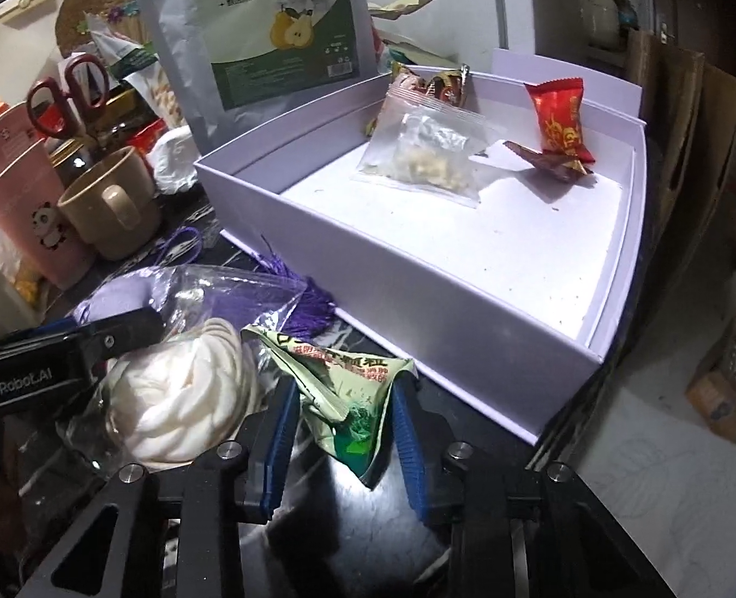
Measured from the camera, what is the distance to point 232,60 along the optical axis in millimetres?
197

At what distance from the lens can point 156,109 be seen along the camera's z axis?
0.265m

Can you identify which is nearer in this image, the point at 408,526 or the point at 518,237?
the point at 408,526

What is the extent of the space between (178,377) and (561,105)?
26.5 cm

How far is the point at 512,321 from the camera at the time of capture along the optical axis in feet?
0.257

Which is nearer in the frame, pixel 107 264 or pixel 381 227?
pixel 381 227

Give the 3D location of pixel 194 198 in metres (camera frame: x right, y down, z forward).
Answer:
(-0.158, -0.093, 0.270)

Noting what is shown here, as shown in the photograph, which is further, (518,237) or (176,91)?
(176,91)

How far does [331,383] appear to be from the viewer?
11.4cm

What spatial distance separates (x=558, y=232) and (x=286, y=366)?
162 millimetres

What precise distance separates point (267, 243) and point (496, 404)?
12.9 centimetres

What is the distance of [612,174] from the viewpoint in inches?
7.67

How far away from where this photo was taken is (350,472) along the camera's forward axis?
0.365 ft

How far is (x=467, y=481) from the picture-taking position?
0.067m

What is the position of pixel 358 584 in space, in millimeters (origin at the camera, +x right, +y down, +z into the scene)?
(-1, 96, 83)

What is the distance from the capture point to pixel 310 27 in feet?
0.668

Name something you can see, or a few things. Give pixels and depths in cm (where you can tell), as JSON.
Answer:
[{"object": "crumpled green sachet", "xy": [346, 388], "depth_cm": 11.3}, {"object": "open white box", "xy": [407, 274], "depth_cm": 9.7}, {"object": "red candy", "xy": [559, 121], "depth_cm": 17.9}, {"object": "clear zip bag", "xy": [429, 153]}]

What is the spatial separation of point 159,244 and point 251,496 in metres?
0.240
